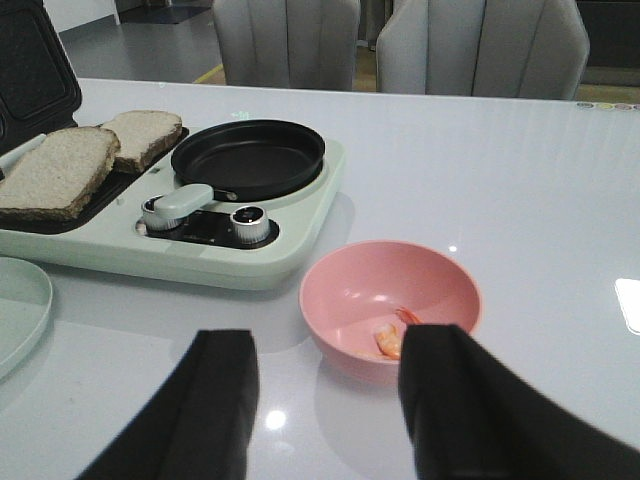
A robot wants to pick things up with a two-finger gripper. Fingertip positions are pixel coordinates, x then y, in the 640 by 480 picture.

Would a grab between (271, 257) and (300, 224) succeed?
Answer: No

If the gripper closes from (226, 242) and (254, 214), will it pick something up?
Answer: Yes

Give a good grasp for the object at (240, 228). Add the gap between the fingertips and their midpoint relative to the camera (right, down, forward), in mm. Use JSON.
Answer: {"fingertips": [[219, 233], [280, 225]], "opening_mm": 53, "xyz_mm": [-59, 1, 429]}

